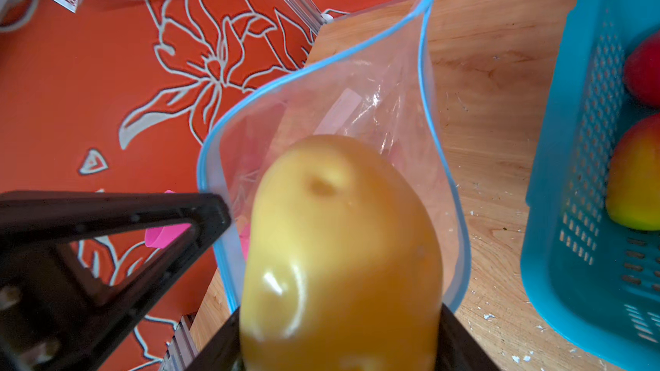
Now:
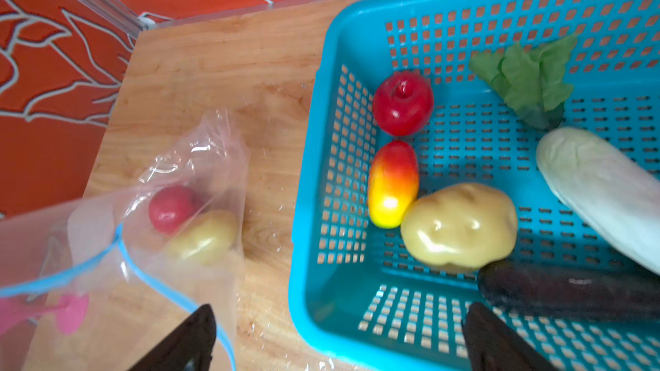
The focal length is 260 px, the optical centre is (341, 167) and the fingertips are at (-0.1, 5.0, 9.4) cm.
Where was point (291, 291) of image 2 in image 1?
[527, 260]
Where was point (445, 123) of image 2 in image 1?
out of view
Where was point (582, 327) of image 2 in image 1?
out of view
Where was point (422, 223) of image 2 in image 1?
out of view
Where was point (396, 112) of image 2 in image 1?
out of view
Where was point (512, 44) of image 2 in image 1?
out of view
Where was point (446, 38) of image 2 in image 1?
out of view
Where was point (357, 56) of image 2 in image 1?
out of view
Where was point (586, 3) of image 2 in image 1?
out of view
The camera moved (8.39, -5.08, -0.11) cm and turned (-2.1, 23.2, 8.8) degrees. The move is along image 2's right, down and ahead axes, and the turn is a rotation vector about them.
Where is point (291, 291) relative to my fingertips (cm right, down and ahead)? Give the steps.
Same point in image 1: (527, 260)
Lens distortion: small
With the camera's turn undone = (527, 260) rotated by (2.1, -23.2, -8.8) degrees = (406, 217)
Parallax in x = 406 - 291 = 115 px
Pixels from centre = 406 - 341 = 65 px
Depth = (focal length × move right - pixels from centre × move ahead) / parallax = (260 × 8.39 - 65 × (-0.11)) / 115 = (2181.4 - (-7.15)) / 115 = 2188.55 / 115 = 19.0 cm
Right of the camera ≈ -3.7 cm
Down from the camera ≈ 8.5 cm
From the fingertips = (right, down, depth) - fingertips = (-3.7, 8.5, 19.0) - (-0.1, 5.0, 9.4) = (-3.6, 3.5, 9.6) cm
If I closed now, would that point be between the fingertips? no
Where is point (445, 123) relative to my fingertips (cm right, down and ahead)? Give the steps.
Same point in image 1: out of view, so can't triangulate
Estimated depth ≈ 28.3 cm
Right of the camera ≈ 11.3 cm
Down from the camera ≈ -4.5 cm
From the fingertips = (right, down, depth) - fingertips = (11.3, -4.5, 28.3) - (-0.1, 5.0, 9.4) = (11.4, -9.5, 18.9) cm
If I closed now, would that point be between the fingertips? no
